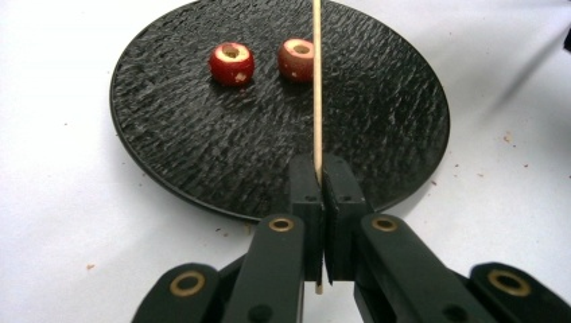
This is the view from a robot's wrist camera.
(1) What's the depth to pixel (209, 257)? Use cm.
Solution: 13.9 centimetres
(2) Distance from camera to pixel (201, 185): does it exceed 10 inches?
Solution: No
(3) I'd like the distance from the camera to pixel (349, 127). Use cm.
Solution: 18.3 centimetres
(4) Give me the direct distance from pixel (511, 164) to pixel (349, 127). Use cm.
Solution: 11.2 centimetres
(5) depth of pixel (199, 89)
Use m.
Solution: 0.187 metres
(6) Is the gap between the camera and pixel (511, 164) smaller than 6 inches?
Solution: No
